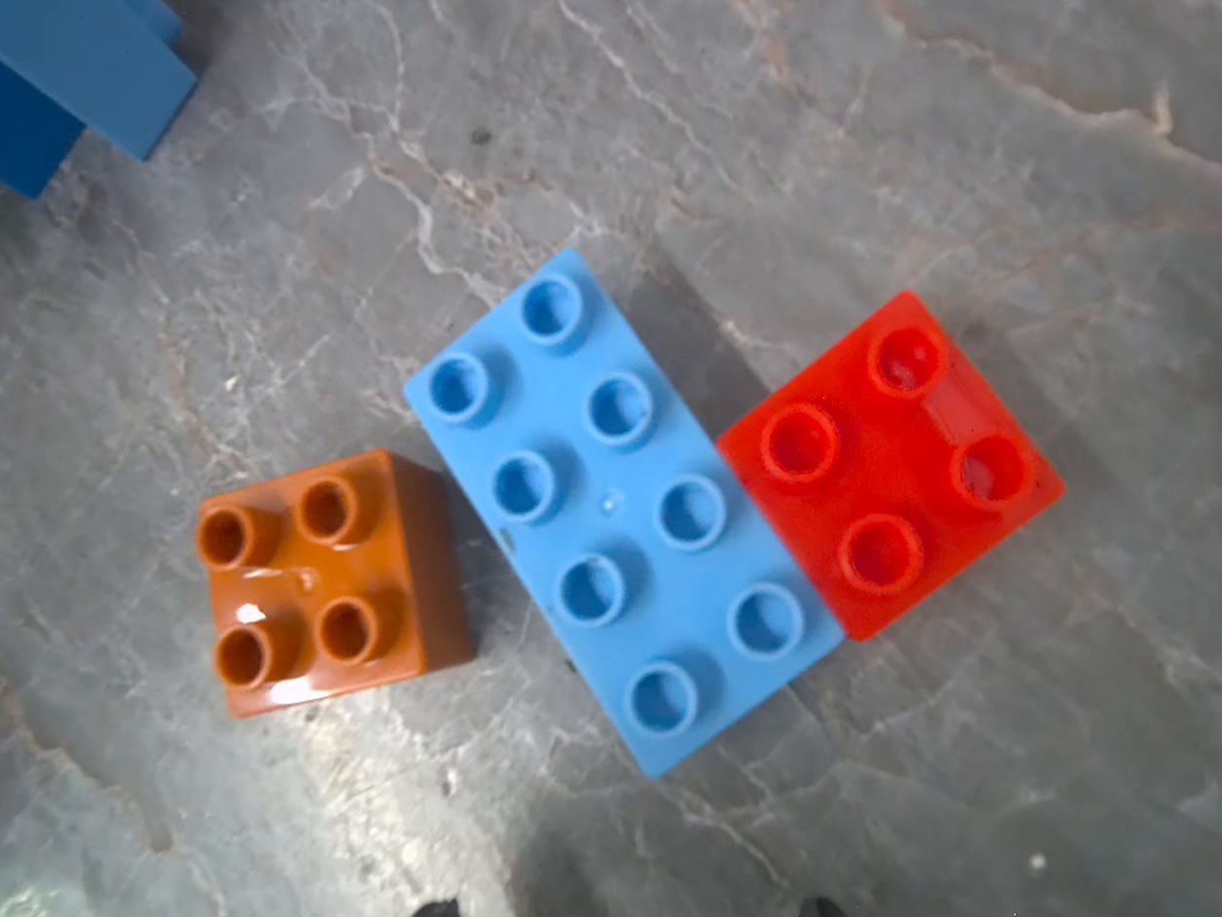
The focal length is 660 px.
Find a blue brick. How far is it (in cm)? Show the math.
Location: (673, 593)
Opposite edges: (479, 321), (749, 709)
Size in the image = sqrt((749 - 479)**2 + (709 - 321)**2) = 473 px
Real size ~ 6.3 cm
Depth = focal length * real size / size in the image = 660 * 6.3 / 473 = 8.8 cm
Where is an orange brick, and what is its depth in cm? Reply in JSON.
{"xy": [324, 548], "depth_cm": 9.8}
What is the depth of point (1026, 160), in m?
0.103
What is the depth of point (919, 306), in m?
0.086
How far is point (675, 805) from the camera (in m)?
0.106
